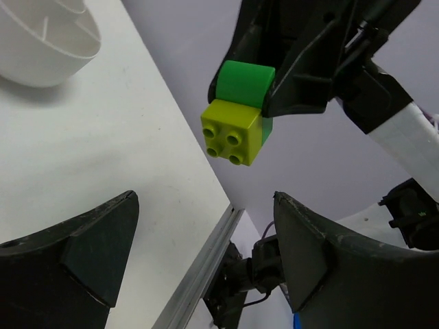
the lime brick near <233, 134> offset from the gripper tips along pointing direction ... 2.9 cm
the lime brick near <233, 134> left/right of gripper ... Right
